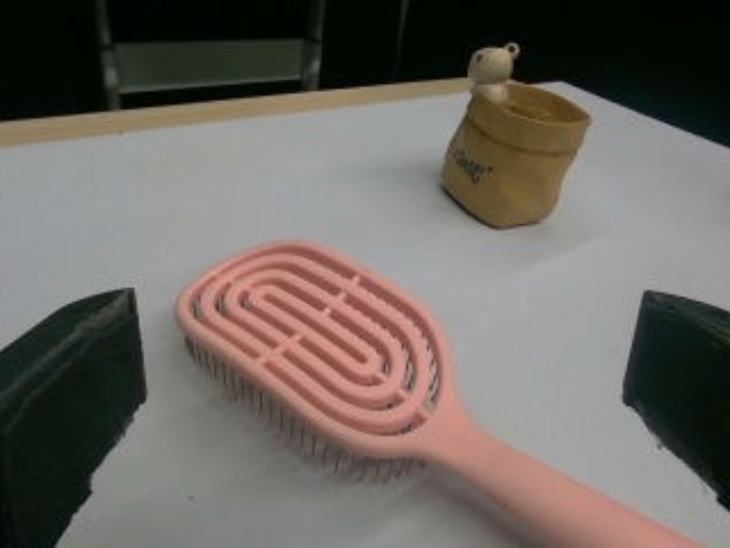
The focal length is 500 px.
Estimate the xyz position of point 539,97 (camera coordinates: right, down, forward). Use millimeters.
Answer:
(123, -125, 354)

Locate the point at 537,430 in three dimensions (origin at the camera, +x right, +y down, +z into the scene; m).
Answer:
(0.074, 0.067, 0.216)

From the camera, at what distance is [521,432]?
214 millimetres

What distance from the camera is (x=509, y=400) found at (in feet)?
0.74

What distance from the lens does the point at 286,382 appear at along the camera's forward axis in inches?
6.80

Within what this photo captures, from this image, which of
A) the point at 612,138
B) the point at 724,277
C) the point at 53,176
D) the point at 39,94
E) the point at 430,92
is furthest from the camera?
the point at 39,94

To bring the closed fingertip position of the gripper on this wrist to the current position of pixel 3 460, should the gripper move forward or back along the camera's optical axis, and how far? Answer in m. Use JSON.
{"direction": "back", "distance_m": 0.061}

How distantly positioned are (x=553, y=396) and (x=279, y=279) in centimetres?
13.7

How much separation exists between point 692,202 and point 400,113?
27.3 cm

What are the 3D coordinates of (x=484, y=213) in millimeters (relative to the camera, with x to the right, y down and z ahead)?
(81, -41, 342)

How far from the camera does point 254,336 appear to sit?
18.5cm

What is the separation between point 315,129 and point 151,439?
1.041 feet

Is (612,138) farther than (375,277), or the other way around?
(612,138)

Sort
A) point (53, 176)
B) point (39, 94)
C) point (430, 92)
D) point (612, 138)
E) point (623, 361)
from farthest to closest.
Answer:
point (39, 94) → point (430, 92) → point (612, 138) → point (53, 176) → point (623, 361)

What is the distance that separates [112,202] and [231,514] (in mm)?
209

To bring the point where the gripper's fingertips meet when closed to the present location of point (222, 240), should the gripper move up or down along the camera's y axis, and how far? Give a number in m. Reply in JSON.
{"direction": "up", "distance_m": 0.027}

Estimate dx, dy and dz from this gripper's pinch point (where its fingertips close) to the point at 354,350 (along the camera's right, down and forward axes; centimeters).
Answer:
(-0.8, 2.1, 7.2)

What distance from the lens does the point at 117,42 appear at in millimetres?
1496

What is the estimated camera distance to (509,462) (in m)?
0.17

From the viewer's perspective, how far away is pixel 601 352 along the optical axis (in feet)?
0.87

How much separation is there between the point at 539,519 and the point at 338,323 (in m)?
0.10

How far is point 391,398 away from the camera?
17.8 centimetres

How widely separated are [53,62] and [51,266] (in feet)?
4.00

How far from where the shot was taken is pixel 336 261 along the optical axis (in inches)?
8.38

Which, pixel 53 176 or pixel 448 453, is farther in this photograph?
pixel 53 176

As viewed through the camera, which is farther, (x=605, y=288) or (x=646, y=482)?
(x=605, y=288)

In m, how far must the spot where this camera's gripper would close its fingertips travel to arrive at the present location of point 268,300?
0.10
